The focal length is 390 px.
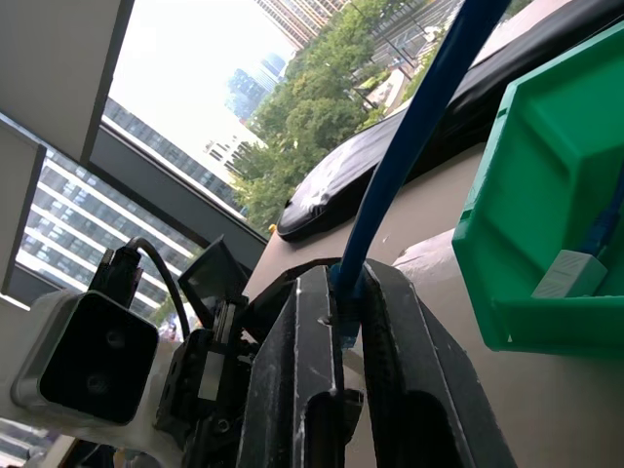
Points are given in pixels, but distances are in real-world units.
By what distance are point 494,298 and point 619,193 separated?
95 mm

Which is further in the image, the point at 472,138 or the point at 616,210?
the point at 472,138

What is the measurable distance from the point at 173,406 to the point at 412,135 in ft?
0.496

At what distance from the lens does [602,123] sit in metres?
0.250

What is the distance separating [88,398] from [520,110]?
0.956 feet

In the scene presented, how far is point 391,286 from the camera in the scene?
82 millimetres

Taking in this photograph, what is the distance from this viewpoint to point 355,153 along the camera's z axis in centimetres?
63.7

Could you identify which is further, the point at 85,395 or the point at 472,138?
the point at 472,138

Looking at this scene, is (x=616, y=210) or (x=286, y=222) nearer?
(x=616, y=210)

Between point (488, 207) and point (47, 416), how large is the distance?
0.773 ft

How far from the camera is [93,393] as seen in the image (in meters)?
0.146

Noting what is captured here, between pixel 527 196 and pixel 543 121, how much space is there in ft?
0.211

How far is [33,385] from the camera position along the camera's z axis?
5.25 inches

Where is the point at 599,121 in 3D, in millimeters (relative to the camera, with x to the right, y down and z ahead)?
(192, -74, 250)

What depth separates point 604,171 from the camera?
0.248 m

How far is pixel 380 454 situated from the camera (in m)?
0.064

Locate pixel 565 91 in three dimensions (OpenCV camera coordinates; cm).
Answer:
(17.2, -9.6, 25.3)

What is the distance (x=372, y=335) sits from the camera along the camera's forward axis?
74mm

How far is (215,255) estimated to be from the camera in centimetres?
108.2

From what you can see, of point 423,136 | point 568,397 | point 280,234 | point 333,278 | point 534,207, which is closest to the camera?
point 423,136

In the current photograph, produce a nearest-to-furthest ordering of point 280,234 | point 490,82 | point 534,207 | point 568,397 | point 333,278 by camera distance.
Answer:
1. point 333,278
2. point 568,397
3. point 534,207
4. point 490,82
5. point 280,234

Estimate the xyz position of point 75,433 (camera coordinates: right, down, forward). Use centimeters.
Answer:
(-9.7, 8.3, 15.9)
